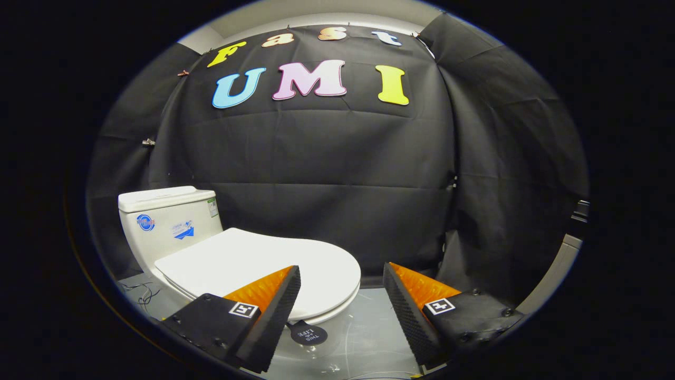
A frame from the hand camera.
Checking: how far is pixel column 438, row 106 from my camera right now?
a: 361 mm
b: 702 mm
b
Depth estimate for pixel column 339, row 135, please.
a: 708 mm
b: 464 mm
a
Tell me how far into the scene pixel column 430, row 151 sits, measured from the camera.
a: 2460 mm
b: 1348 mm
c: 738 mm
d: 405 mm
c
What's the camera's distance to pixel column 446, row 267?
a: 753 mm
b: 1550 mm
a
